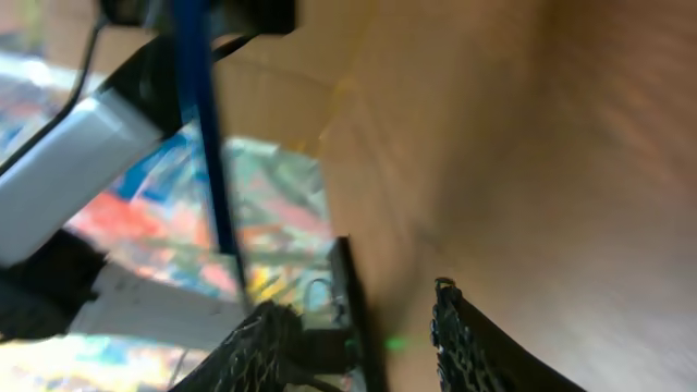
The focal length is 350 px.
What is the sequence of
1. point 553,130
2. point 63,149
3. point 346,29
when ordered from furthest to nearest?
1. point 346,29
2. point 553,130
3. point 63,149

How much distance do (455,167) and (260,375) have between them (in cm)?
35.4

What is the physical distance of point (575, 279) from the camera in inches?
9.90

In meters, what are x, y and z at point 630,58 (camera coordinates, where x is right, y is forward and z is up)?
(0.196, 0.241, 0.094)

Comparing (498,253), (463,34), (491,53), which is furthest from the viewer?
(463,34)

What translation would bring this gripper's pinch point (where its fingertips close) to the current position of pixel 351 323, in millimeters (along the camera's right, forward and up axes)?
(9, 421, -154)

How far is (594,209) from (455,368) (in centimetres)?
24.3

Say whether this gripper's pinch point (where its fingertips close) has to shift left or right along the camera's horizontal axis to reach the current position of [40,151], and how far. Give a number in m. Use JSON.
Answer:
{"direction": "left", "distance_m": 0.224}

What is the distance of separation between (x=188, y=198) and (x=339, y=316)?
0.66 metres

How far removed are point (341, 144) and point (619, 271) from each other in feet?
1.95

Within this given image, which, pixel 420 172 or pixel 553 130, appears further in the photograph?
pixel 420 172

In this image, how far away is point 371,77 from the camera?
2.185 ft

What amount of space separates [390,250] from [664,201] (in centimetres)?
32.7

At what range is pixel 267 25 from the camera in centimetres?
18.2

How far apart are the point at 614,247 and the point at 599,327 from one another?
5.3cm

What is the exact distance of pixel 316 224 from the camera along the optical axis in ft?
3.80

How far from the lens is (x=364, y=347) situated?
1.604ft

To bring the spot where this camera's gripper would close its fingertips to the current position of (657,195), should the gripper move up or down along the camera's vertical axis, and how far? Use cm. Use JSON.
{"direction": "up", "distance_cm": 3.4}

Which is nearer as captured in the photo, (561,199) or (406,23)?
(561,199)

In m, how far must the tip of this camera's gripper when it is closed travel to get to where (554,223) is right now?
0.24

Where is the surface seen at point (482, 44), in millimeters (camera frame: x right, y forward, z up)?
(152, 388, 166)

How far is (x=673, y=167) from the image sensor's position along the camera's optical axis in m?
0.21

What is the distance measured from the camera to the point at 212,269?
4.013 feet

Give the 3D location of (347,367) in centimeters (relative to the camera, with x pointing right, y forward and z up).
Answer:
(0.4, 48.3, -23.7)

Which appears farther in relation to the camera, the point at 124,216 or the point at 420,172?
the point at 124,216

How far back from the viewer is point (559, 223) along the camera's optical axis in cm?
27.0

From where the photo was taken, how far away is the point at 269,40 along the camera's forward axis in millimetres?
745
